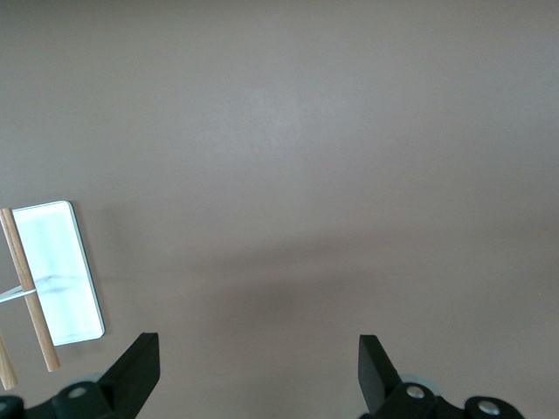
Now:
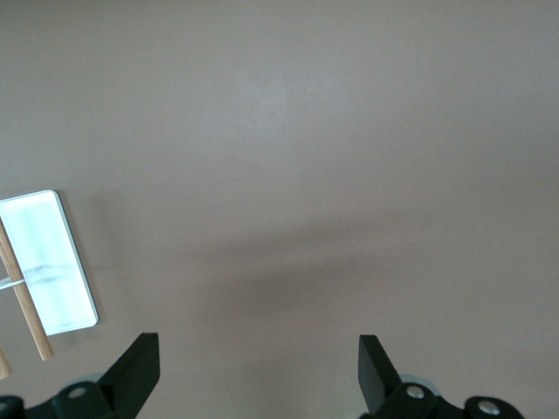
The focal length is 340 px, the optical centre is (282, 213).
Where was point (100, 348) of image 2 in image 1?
[104, 361]
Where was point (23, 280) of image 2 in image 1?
[34, 290]
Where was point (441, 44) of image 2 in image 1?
[451, 72]
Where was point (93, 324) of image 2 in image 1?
[100, 335]
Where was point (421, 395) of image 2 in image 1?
on the gripper
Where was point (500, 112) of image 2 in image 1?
[507, 138]
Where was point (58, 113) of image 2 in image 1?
[76, 125]
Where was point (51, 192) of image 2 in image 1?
[65, 203]
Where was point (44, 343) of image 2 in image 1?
[51, 354]
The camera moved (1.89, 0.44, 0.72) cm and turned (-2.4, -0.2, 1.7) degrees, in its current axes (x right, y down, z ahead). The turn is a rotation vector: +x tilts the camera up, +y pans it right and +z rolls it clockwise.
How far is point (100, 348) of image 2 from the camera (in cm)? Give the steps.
Match in image 1: (104, 361)
Lens distortion: small
Corrected for the turn = (104, 361) rotated by (2.4, 0.2, -1.7) degrees = (113, 349)
Disparity in x = 113 - 100 = 13 px
Pixels from centre = 113 - 282 = -169 px
Depth = (focal length * move right - pixels from centre * move ahead) / disparity = (340 * 1.89 - (-169) * 0.72) / 13 = (642.6 - (-121.68)) / 13 = 764.28 / 13 = 58.8 cm
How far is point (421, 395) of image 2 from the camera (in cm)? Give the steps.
Match in image 1: it moves with the camera, so can't triangulate
Depth by eye ~ 10.1 cm
